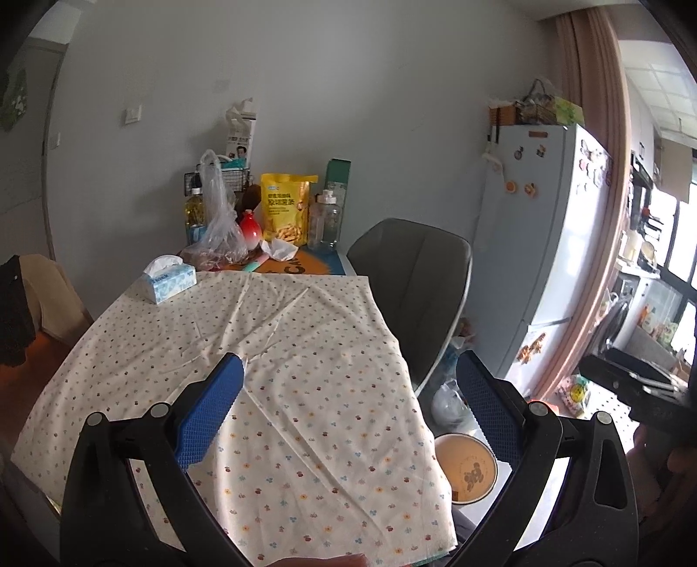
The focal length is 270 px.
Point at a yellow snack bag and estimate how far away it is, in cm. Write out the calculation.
Position in the image: (284, 192)
Edges: (285, 241), (289, 174)
Span in the image = √((289 − 285)² + (241 − 174)²) = 67 px
Actual span ≈ 24.7 cm
Depth = focal length × actual span / span in the image = 270 × 24.7 / 67 = 99.5 cm
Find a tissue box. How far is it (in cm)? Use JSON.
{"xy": [177, 278], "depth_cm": 57.6}
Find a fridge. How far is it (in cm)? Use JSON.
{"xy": [545, 189], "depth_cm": 82.4}
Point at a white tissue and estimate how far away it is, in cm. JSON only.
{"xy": [282, 251], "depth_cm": 91.7}
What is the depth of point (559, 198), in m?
0.763
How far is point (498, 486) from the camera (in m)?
0.786
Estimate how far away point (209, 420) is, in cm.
7.7
